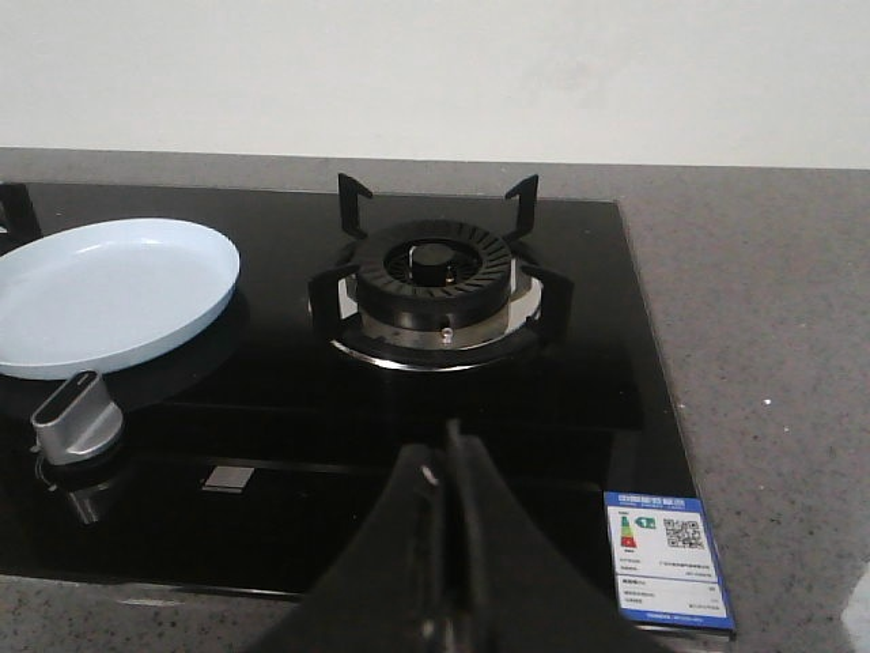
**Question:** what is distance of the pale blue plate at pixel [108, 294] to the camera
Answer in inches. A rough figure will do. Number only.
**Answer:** 19

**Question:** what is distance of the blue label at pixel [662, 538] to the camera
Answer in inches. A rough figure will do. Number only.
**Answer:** 12

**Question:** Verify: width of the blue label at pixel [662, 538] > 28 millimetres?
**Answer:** yes

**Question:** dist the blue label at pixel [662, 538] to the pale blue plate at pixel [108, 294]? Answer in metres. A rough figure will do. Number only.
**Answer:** 0.40

